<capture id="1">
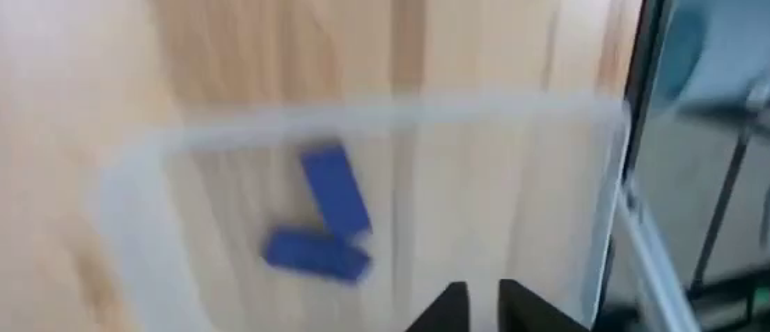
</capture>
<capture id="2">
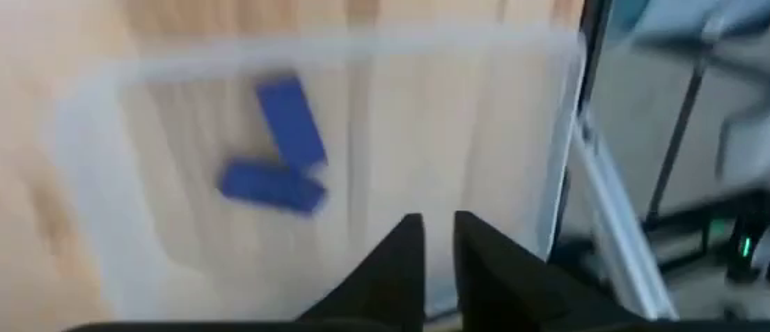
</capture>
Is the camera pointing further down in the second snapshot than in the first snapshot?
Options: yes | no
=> yes
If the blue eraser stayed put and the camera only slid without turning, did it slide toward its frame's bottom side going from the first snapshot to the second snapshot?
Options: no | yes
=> yes
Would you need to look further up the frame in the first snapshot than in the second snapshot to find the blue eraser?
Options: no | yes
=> no
